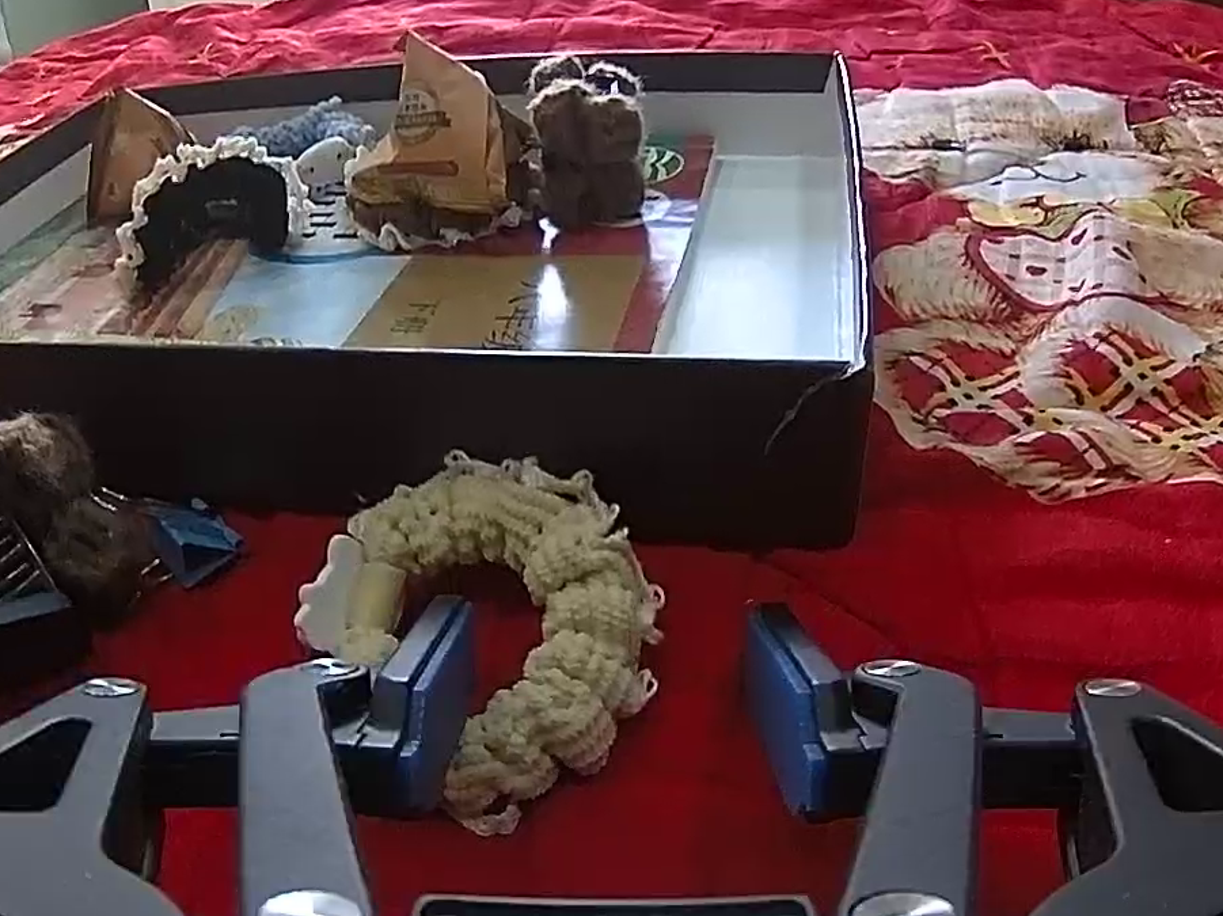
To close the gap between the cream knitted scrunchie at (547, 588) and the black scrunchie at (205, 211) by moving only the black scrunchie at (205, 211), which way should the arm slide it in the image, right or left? right
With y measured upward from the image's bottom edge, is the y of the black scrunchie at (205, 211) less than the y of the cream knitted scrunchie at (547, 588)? no
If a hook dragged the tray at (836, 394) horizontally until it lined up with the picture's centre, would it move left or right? left
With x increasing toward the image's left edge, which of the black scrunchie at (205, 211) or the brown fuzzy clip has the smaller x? the brown fuzzy clip
